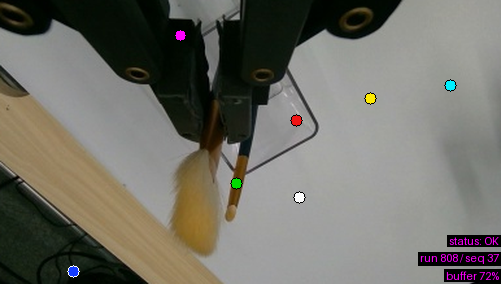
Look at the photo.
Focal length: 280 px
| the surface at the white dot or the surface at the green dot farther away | surface at the white dot |
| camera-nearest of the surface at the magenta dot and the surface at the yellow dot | surface at the magenta dot |
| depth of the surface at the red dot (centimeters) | 19 |
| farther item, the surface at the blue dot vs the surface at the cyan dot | surface at the blue dot |
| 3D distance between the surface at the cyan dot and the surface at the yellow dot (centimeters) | 8 |
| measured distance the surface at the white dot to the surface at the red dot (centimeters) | 16 |
